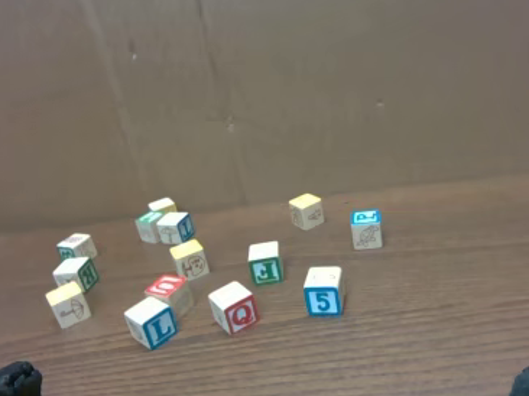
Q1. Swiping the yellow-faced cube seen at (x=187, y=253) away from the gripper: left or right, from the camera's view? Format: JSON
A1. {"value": "left"}

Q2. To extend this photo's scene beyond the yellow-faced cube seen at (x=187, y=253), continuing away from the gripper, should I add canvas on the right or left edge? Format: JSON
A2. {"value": "left"}

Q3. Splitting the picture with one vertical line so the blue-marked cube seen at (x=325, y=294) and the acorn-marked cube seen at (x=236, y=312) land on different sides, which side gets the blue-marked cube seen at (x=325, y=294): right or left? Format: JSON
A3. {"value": "right"}

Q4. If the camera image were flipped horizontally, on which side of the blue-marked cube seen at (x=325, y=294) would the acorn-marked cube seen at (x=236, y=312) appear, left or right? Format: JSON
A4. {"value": "right"}

